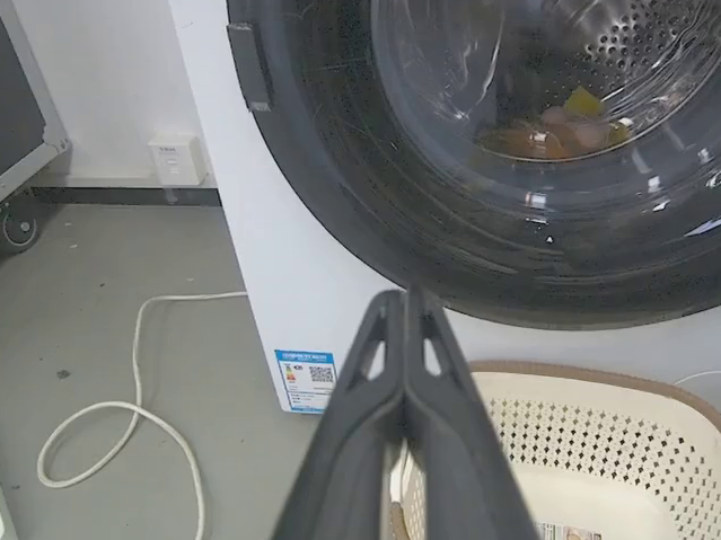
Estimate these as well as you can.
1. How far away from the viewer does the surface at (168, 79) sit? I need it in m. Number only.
1.086
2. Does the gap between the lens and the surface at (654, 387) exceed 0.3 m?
yes
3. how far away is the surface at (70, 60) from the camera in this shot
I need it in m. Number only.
1.098
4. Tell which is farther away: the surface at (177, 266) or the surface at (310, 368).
surface at (177, 266)
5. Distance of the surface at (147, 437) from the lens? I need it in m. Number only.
0.748
